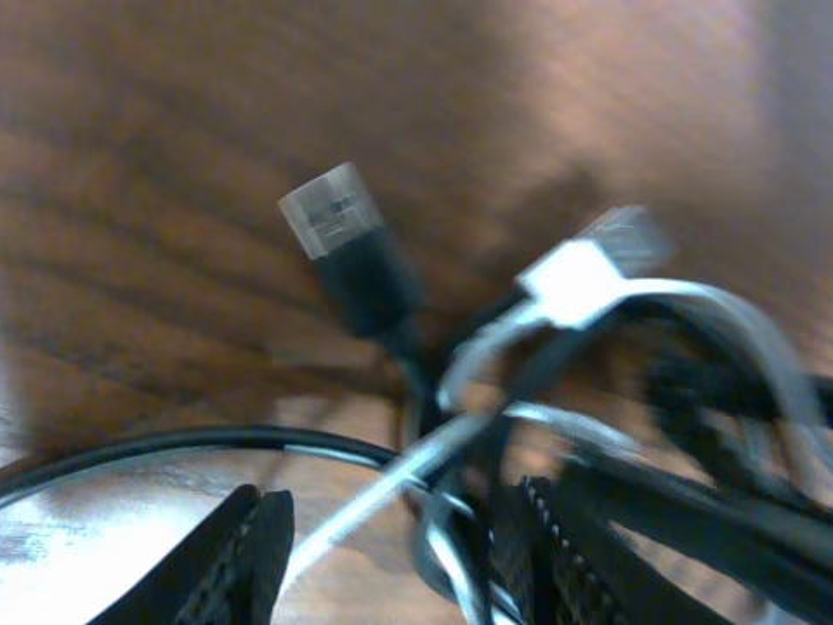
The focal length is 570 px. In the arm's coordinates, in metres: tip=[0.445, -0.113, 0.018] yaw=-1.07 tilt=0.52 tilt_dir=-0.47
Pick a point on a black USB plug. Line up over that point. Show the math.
Black USB plug: at (332, 214)
Where the gripper would land: (336, 460)
Gap right in the image ≈ 0.000 m
Gap up in the image ≈ 0.049 m
Image right, in the arm's axes = (cos(yaw), sin(yaw)) = (cos(-1.07), sin(-1.07)) = (0.480, -0.877)
Image up, in the arm's axes = (-sin(yaw), cos(yaw)) = (0.877, 0.480)
Move = gap right × image right + gap up × image up = 0.000 × (0.480, -0.877) + 0.049 × (0.877, 0.480) = (0.043, 0.024) m
New position = tip + move = (0.445, -0.113) + (0.043, 0.024) = (0.488, -0.089) m
Distance to move = √(0.043² + 0.024²) = 0.049 m
Lined up to begin with (within 0.02 m)? 0.049 ≥ 0.02, so no
